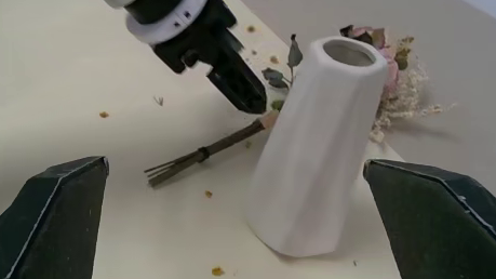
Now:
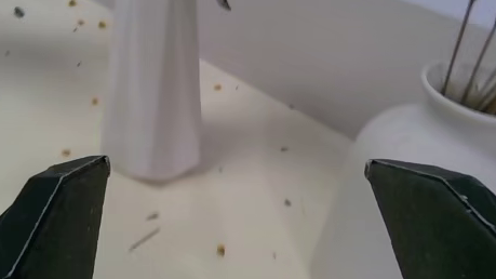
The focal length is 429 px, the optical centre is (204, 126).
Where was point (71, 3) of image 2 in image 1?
[250, 29]
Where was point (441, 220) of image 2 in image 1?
on the gripper
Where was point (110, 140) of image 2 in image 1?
[254, 202]
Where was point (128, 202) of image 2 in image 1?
[253, 268]
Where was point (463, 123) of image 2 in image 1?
out of view
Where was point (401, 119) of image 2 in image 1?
out of view
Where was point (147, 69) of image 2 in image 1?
[309, 155]
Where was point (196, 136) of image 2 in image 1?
[339, 225]
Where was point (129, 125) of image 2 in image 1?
[275, 198]
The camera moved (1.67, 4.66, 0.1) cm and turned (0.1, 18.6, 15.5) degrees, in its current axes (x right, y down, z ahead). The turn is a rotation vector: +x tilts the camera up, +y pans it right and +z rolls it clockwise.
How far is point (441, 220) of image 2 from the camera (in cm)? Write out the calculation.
In image 1: it moves with the camera, so can't triangulate
Depth by eye: about 7.6 cm
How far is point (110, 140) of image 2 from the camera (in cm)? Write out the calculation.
In image 1: (254, 202)
Lens distortion: small
Without the rotation = (254, 202) rotated by (-0.1, -18.6, -15.5) degrees = (134, 206)
Disparity in y = 206 - 140 = 66 px
Pixels from centre = 206 - 126 = 80 px
Depth = (focal length * move down - pixels from centre * move ahead) / disparity = (429 * 4.66 - 80 * 0.1) / 66 = (1999.14 - 8) / 66 = 1991.14 / 66 = 30.2 cm
